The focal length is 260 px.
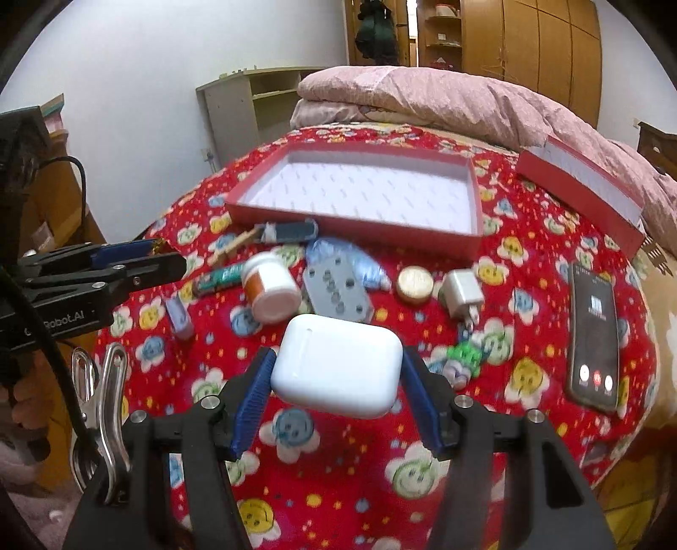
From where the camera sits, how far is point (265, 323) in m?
0.205

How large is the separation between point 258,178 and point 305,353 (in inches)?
11.73

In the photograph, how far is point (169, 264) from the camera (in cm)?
13.3

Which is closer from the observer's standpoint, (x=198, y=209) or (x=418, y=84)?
(x=198, y=209)

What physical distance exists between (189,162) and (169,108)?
0.375m

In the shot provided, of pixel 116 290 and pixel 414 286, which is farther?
pixel 414 286

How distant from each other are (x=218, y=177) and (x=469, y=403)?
0.470 meters

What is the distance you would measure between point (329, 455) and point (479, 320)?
15.3cm

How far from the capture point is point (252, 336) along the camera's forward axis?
200mm

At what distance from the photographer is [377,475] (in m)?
0.128

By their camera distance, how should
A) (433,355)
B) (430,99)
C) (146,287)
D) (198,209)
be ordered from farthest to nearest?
1. (430,99)
2. (198,209)
3. (433,355)
4. (146,287)

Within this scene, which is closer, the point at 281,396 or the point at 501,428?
the point at 501,428

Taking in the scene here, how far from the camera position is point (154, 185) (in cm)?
108.6

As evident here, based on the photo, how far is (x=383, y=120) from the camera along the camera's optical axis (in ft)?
2.291

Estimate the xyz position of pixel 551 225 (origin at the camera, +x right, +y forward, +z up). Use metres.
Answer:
(0.274, 0.246, 0.076)

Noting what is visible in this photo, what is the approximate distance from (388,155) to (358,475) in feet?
1.220

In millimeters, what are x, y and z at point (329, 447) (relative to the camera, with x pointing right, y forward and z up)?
(-6, 143, -105)

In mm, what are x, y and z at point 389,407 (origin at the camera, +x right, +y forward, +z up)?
(20, 96, -50)

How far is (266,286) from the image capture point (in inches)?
7.21

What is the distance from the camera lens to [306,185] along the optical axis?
332 millimetres

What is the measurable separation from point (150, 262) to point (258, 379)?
0.097 m

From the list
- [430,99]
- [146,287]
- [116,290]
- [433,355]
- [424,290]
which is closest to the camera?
[116,290]

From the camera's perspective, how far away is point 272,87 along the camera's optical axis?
54.53 inches
